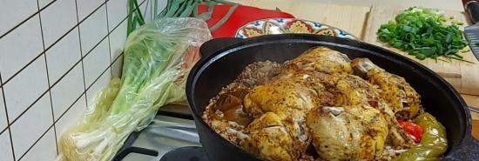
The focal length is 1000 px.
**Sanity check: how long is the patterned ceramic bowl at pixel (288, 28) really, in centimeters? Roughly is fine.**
Maybe 23 cm.

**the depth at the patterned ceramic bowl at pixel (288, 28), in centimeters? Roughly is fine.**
194 cm or so.

